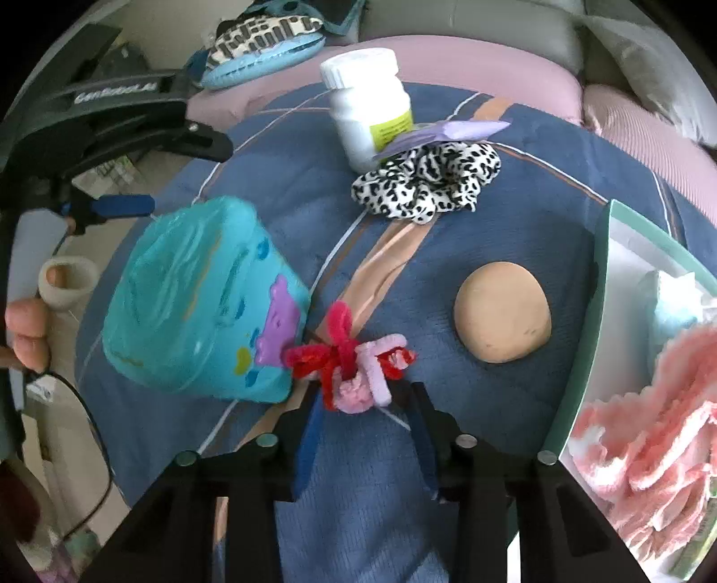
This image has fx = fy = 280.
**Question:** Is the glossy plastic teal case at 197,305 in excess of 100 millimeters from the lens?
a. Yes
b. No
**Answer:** b

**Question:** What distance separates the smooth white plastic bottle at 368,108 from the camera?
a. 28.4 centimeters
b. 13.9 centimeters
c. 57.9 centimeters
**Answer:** b

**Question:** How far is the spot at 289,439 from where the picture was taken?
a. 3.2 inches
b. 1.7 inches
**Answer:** a

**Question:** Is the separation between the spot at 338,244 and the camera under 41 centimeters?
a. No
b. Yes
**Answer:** b

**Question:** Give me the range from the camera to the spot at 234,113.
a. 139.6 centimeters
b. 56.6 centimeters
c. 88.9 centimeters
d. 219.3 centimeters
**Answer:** b

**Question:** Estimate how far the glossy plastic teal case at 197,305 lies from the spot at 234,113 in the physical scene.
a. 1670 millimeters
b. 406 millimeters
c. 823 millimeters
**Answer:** c

